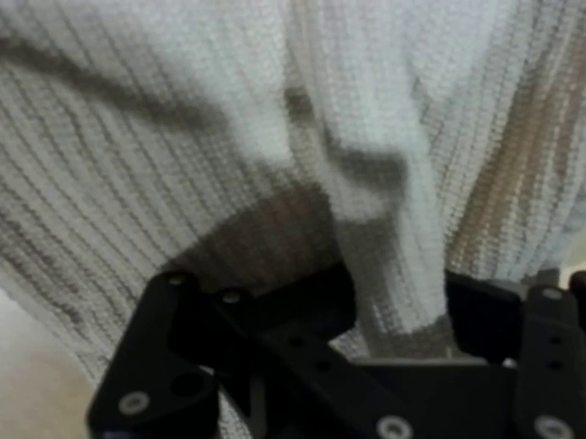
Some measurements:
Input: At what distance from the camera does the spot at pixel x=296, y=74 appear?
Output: 119 millimeters
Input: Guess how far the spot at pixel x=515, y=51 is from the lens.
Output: 129 millimeters
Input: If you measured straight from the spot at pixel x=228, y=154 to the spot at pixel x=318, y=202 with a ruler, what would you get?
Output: 30 millimeters
